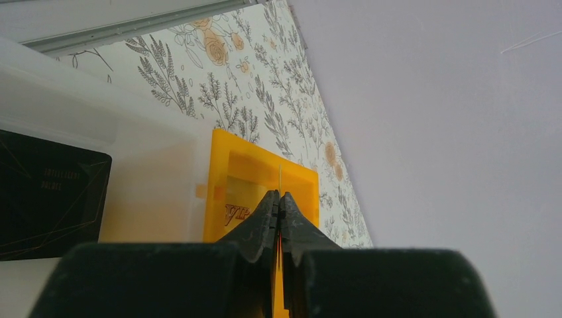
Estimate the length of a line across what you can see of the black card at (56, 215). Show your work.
Physical span ≈ 5.4 cm
Edge pixels: (56, 142), (56, 257)
Span in the image = 257 - 142 = 115 px
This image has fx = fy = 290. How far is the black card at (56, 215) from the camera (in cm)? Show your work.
Depth = focal length · physical span / span in the image = 290 · 5.4 / 115 = 13.6 cm
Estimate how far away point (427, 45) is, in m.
0.36
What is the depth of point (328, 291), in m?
0.03
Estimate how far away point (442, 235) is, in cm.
50.8
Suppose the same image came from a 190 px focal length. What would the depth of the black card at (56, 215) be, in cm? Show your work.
Depth = focal length · physical span / span in the image = 190 · 5.4 / 115 = 8.9 cm
